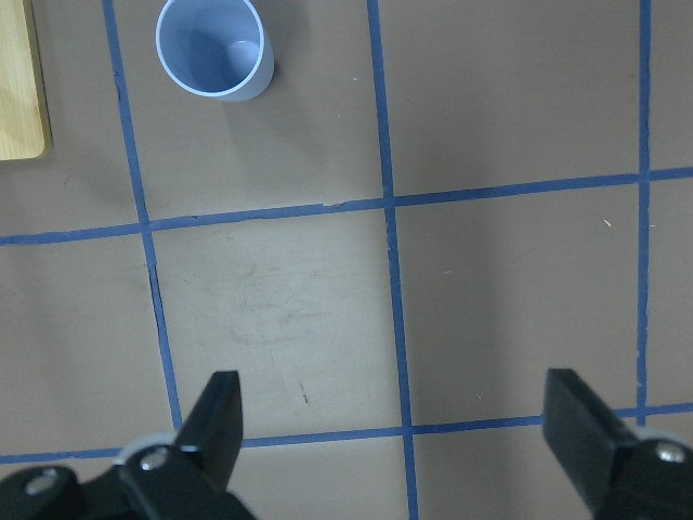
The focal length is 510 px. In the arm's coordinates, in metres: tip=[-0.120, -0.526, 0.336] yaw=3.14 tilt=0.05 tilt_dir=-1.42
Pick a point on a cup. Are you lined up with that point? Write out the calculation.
Cup: pixel (212, 42)
Spot straight below the gripper: (377, 243)
Error right in the picture ≈ -0.143 m
Error up in the picture ≈ 0.184 m
Picture right, in the arm's axes = (cos(yaw), sin(yaw)) = (cos(3.14), sin(3.14)) = (-1.000, 0.002)
Picture up, in the arm's axes = (-sin(yaw), cos(yaw)) = (-0.002, -1.000)
Move = error right · picture right + error up · picture up = -0.143 · (-1.000, 0.002) + 0.184 · (-0.002, -1.000) = (0.143, -0.184) m
Goal = tip + move = (-0.120, -0.526) + (0.143, -0.184) = (0.023, -0.710) m
Distance to move = √(0.143² + (-0.184)²) = 0.233 m
Lined up (within 0.02 m)? 0.233 ≥ 0.02, so no
